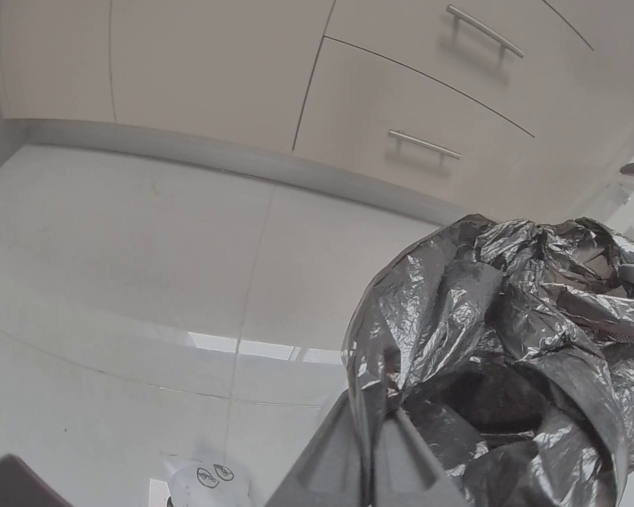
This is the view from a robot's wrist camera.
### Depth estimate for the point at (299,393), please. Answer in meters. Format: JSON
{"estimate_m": 0.325}

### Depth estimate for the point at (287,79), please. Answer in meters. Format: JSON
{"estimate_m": 0.383}

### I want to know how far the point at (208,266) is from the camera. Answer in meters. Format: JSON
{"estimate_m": 0.420}

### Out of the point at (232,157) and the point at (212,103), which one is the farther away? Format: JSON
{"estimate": "point at (232,157)"}

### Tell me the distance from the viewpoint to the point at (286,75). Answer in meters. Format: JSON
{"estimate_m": 0.377}

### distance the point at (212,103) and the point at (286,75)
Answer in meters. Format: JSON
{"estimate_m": 0.142}

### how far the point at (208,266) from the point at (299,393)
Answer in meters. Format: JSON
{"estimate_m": 0.245}

